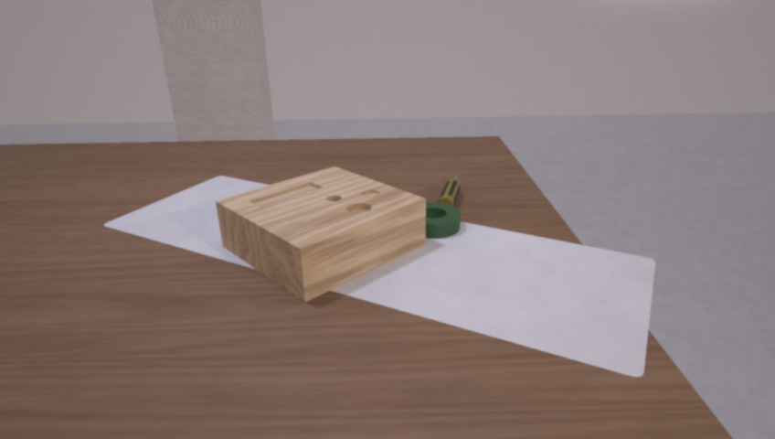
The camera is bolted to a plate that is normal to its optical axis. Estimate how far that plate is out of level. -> 66°
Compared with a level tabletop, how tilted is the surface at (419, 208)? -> 90°
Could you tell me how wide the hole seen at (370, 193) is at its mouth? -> 2 centimetres
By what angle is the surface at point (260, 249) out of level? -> 90°
